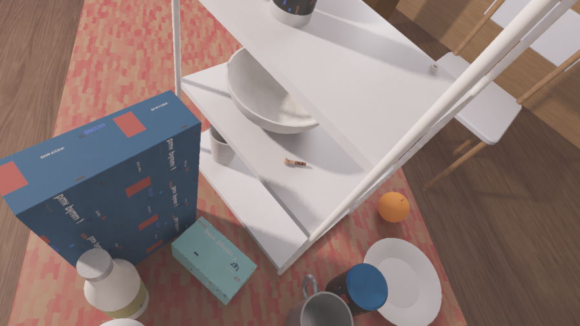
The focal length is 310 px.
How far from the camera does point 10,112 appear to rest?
128.9 cm

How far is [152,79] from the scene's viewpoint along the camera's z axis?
29.84 inches

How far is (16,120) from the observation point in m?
1.278

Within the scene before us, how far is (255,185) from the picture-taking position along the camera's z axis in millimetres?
663

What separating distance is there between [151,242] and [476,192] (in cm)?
178.7

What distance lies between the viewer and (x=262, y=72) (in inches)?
21.84

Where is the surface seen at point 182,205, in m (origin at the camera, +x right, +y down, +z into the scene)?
(-0.168, 0.066, 0.488)

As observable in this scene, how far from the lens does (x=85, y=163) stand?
29.2 cm

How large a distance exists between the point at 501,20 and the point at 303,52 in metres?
1.490

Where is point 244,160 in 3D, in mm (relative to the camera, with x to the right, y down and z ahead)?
(-70, -4, 480)

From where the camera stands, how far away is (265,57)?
0.329 m

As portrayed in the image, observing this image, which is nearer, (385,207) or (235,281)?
(235,281)

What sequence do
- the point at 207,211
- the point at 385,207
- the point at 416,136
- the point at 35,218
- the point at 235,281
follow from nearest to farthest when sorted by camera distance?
the point at 416,136
the point at 35,218
the point at 235,281
the point at 207,211
the point at 385,207

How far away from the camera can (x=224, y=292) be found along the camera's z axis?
48.7 cm

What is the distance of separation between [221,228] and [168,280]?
12.8cm

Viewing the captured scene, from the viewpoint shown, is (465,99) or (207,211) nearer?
(465,99)

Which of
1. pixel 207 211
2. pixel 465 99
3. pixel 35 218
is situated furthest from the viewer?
pixel 207 211

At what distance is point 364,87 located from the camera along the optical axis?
0.344 metres

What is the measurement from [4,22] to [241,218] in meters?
1.768

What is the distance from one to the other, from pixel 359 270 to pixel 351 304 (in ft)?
0.181

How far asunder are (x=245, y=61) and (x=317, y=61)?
0.710ft

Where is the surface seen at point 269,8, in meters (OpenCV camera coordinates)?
(-0.024, -0.184, 0.371)

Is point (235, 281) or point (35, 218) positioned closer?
point (35, 218)
